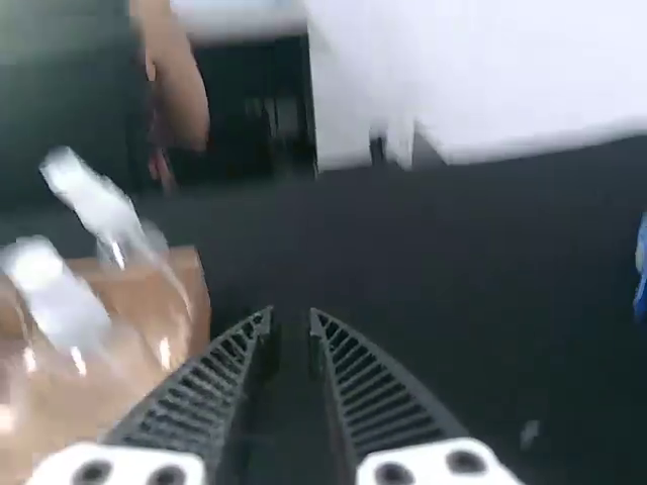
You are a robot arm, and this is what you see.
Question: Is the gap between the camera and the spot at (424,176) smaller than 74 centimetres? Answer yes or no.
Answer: yes

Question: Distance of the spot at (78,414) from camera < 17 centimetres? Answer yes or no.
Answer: no

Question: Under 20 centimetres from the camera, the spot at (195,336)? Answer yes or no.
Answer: no

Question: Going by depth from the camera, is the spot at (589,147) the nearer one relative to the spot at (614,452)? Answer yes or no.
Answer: no

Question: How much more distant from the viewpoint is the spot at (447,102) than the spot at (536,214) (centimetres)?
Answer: 76.2 centimetres

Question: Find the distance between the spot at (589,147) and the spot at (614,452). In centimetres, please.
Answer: 27.5 centimetres

